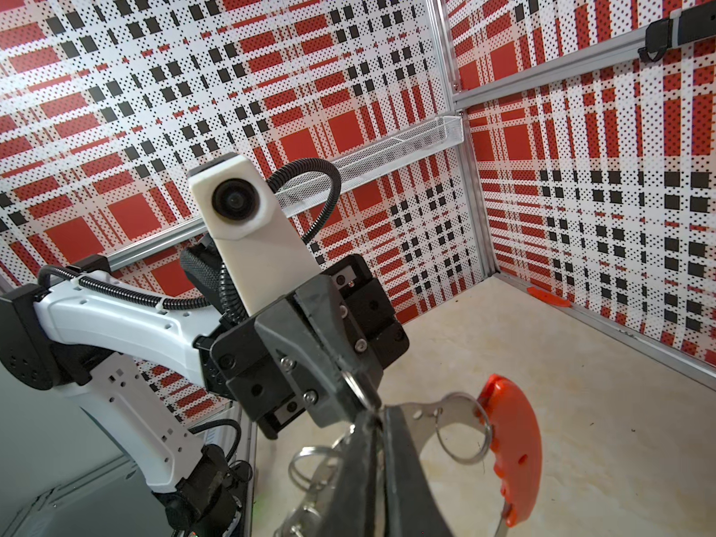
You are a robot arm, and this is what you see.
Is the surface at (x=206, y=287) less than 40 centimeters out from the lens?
Yes.
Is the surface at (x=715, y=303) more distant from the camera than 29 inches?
No.
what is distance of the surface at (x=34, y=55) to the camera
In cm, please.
I'd say 55.0 centimeters.
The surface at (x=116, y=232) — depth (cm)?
Roughly 65.4 centimeters from the viewpoint.
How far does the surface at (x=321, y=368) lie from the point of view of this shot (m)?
It's 0.123 meters away.
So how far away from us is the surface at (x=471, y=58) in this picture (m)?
0.649 meters from the camera.
